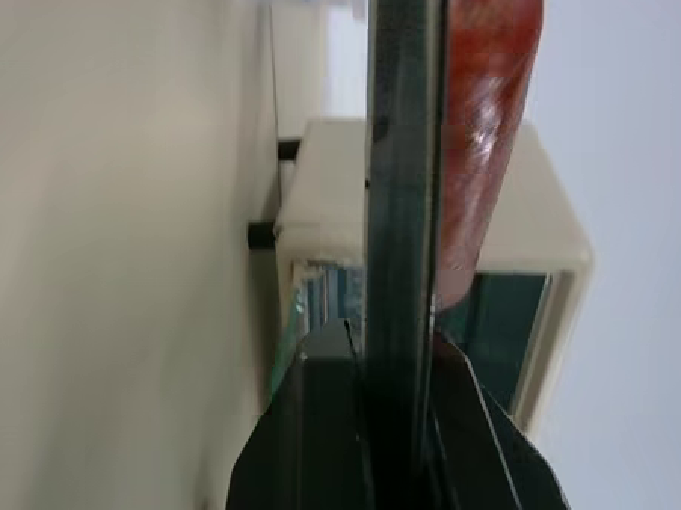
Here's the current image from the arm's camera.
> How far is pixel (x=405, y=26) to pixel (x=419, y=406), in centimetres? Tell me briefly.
From pixel (x=405, y=26) to pixel (x=419, y=406) it is 3.9 centimetres.
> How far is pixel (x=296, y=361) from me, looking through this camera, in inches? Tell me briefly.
Along the camera's viewing axis, pixel (x=296, y=361) is 2.8 inches out.
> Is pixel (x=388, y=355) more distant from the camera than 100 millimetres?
no
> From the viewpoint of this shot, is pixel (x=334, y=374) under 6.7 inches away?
yes
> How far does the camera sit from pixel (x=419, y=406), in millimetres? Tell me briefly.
In this image, the depth of pixel (x=419, y=406) is roughly 63 millimetres.
